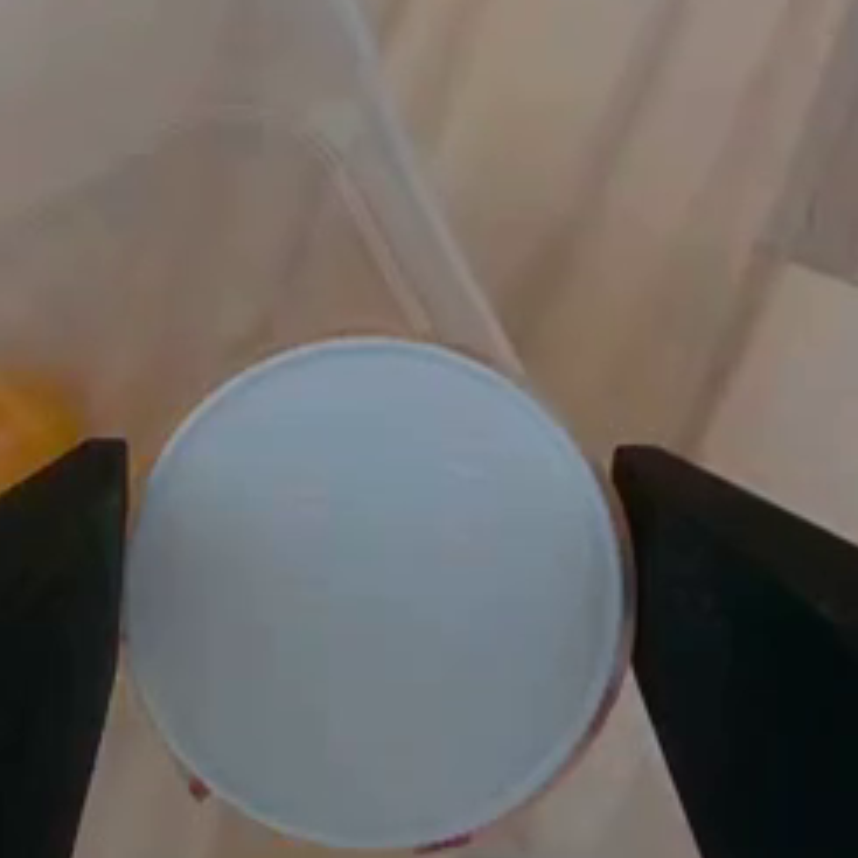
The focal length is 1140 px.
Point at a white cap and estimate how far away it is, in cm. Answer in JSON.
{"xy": [379, 593], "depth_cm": 9.9}
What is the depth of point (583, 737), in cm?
9.7
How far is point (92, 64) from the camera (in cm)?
18.5
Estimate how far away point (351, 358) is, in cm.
10.2
